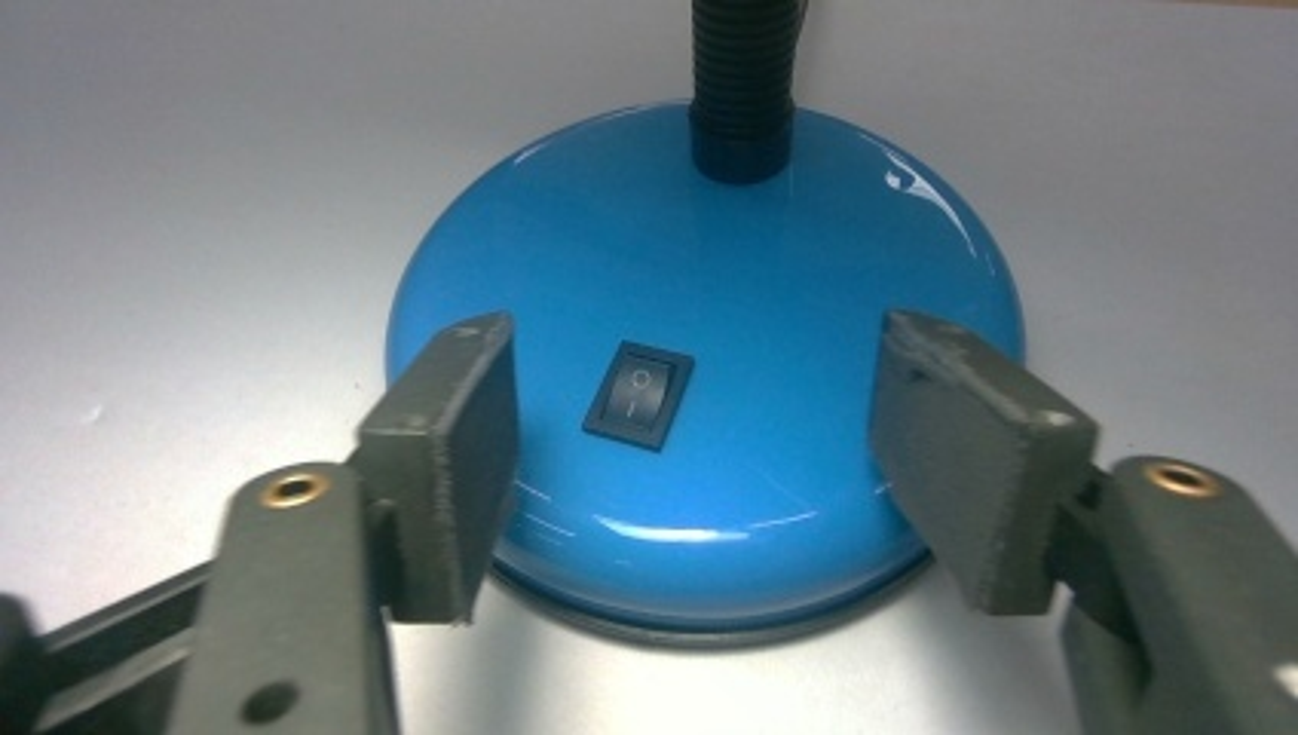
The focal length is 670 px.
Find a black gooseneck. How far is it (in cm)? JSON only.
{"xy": [742, 87], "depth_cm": 14.2}
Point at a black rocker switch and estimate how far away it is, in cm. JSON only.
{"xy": [638, 396], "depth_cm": 12.4}
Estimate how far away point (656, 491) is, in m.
0.12
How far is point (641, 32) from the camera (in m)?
0.25
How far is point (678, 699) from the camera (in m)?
0.12
